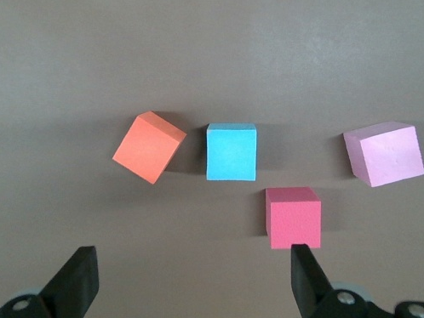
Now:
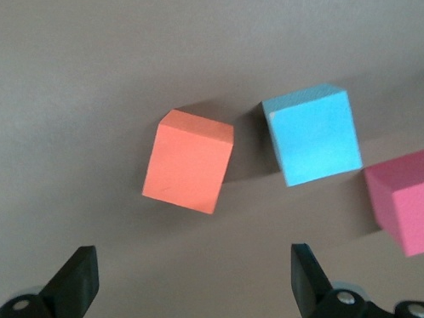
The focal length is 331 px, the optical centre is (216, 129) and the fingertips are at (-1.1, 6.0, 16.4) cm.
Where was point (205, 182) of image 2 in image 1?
[155, 162]
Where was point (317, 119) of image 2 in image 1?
[235, 142]
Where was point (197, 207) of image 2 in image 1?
[145, 177]
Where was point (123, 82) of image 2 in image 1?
[123, 83]
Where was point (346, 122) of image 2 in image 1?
[253, 149]
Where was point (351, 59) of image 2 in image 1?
[274, 113]
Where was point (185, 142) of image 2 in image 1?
[150, 132]
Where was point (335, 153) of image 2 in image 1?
[241, 167]
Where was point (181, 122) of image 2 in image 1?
[152, 120]
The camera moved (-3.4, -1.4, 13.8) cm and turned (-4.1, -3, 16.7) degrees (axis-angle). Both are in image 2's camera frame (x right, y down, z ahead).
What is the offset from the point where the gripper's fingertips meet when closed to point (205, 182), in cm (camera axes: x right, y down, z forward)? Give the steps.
In image 1: (155, 162)
Lens distortion: small
Corrected for the turn = (155, 162) rotated by (4.1, 3, -16.7) degrees = (181, 152)
Parallax in y = 152 - 182 = -30 px
Pixels from centre = 152 - 129 = 23 px
Depth = (focal length * move down - pixels from centre * move ahead) / parallax = (331 * (-1.4) - 23 * 13.8) / (-30) = (-463.4 - 317.4) / (-30) = -780.8 / (-30) = 26.0 cm
Right of the camera = (x - centre x) * depth / focal length = (205 - 216) * 26.0 / 331 = -0.9 cm
Down from the camera = (y - centre y) * depth / focal length = (182 - 129) * 26.0 / 331 = 4.2 cm
Offset = (right, down, depth) - fingertips = (-0.9, 4.2, 26.0) - (-1.1, 6.0, 16.4) = (0.2, -1.8, 9.6) cm
Would closing now pinch that exact spot? no
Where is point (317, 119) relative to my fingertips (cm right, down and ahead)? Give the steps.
In image 1: (235, 142)
Lens distortion: small
Corrected for the turn = (235, 142) rotated by (4.1, 3, -16.7) degrees = (252, 110)
Parallax in x = 252 - 317 = -65 px
Pixels from centre = 252 - 216 = 36 px
Depth = (focal length * move right - pixels from centre * move ahead) / parallax = (331 * (-3.4) - 36 * 13.8) / (-65) = (-1125.4 - 496.8) / (-65) = -1622.2 / (-65) = 25.0 cm
Right of the camera = (x - centre x) * depth / focal length = (317 - 216) * 25.0 / 331 = 7.6 cm
Down from the camera = (y - centre y) * depth / focal length = (119 - 129) * 25.0 / 331 = -0.8 cm
Offset = (right, down, depth) - fingertips = (7.6, -0.8, 25.0) - (-1.1, 6.0, 16.4) = (8.7, -6.8, 8.6) cm
Would closing now pinch that exact spot? no
